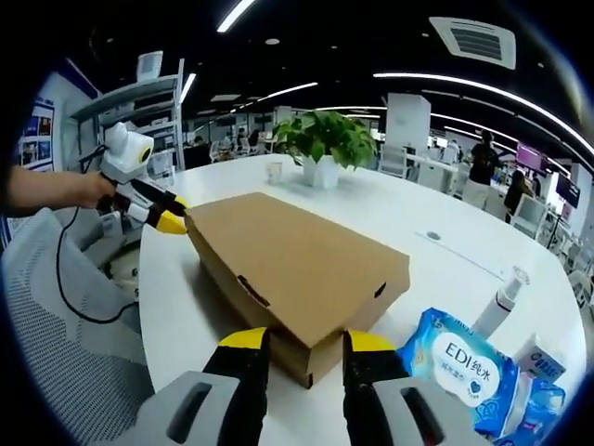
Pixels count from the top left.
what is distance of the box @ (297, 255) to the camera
Around 16.8 cm.
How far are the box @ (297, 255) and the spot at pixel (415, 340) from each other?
Around 14.7 cm.
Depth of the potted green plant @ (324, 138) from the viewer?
Around 57.8 cm.
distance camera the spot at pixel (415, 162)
Around 280.9 cm.
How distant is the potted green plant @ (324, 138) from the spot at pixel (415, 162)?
Around 304.4 cm.
